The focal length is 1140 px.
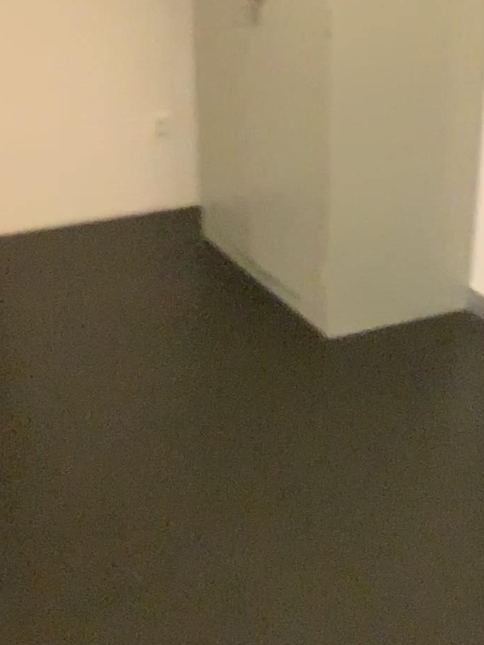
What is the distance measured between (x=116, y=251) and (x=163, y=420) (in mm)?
1258

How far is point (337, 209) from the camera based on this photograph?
323cm

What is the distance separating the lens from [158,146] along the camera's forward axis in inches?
172

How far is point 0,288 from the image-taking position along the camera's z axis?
376cm

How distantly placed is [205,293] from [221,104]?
73 centimetres

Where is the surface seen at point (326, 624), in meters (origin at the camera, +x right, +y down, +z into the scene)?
(0.17, 0.59, 2.21)

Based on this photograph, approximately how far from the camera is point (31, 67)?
4.05m

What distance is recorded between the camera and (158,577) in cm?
235

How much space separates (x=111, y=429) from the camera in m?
2.90

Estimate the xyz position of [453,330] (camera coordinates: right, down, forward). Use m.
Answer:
(0.65, 0.02, 3.44)

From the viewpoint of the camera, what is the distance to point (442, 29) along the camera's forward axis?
3.12 m

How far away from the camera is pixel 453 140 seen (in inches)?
129

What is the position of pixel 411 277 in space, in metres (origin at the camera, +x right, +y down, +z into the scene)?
(0.51, -0.14, 3.43)

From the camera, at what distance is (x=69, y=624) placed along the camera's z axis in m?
2.22
